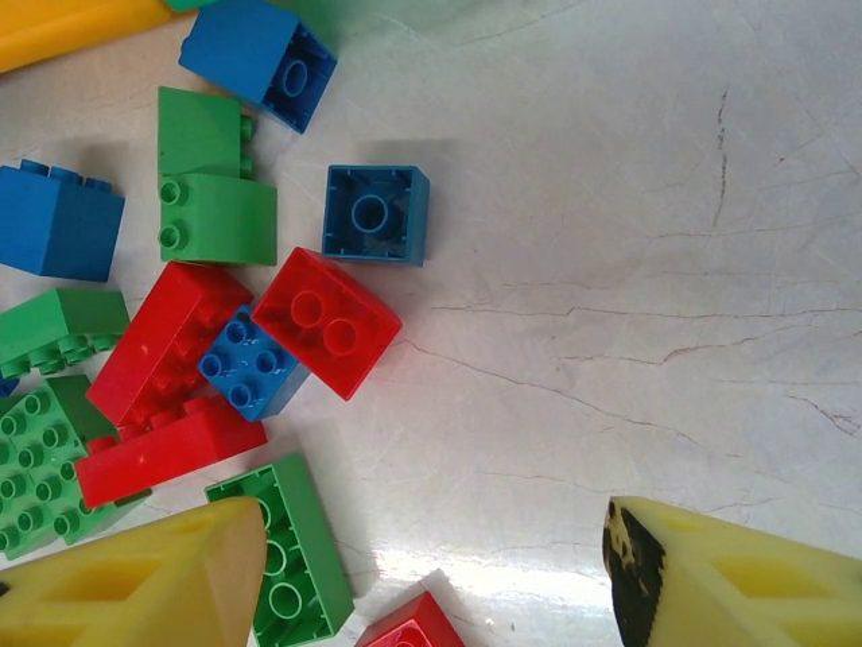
how far left-right is the blue brick seen at (252,371) relative to the hand 6.5 cm to the left
Is the red lego seen at (315,310) leftward or rightward of the gripper? left
find the forward offset of the blue brick seen at (252,371) from the fingertips along the approach axis 9.9 cm
